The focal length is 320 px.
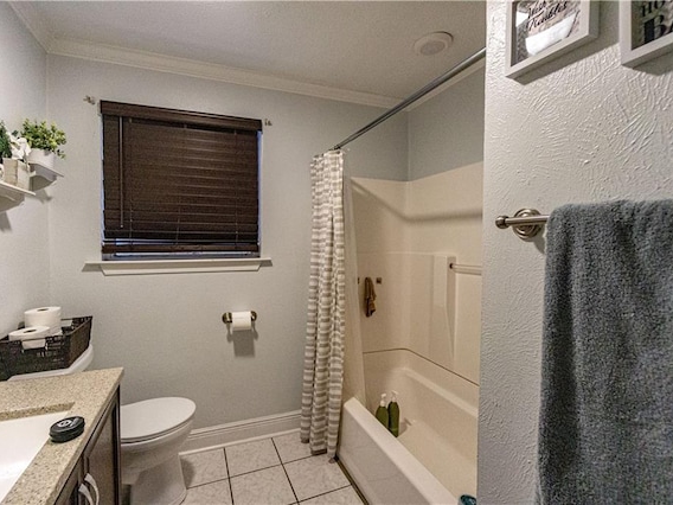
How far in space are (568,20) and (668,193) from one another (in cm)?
37

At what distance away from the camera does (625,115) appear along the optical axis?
0.56m

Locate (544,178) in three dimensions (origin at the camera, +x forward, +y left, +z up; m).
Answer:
(0.69, -0.43, 0.16)

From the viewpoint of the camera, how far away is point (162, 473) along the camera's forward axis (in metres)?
1.65

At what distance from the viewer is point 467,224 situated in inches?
78.7

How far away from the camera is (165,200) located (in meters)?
1.94

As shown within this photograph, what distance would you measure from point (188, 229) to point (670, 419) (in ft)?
6.93

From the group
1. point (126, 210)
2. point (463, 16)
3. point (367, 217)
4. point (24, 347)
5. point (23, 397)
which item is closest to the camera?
point (23, 397)

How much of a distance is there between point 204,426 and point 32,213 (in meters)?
1.55

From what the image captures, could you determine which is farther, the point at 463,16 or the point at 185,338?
the point at 185,338

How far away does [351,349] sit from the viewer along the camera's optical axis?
6.78ft

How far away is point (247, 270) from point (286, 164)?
772 millimetres

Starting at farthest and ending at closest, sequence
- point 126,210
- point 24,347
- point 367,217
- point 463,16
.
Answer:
point 367,217
point 126,210
point 463,16
point 24,347

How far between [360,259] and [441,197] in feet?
2.32

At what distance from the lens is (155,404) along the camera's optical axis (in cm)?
176

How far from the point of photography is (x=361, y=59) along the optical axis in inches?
76.4

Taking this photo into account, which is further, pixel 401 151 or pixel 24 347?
pixel 401 151

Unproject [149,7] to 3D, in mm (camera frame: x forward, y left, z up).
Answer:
(1494, 876, 1146)

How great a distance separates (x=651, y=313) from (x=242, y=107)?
2206 millimetres

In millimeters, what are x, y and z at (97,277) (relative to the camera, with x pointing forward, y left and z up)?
(1833, 1380, -146)

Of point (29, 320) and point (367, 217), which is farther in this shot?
point (367, 217)

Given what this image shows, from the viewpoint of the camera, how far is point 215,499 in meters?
1.67

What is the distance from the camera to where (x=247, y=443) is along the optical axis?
2.12 metres
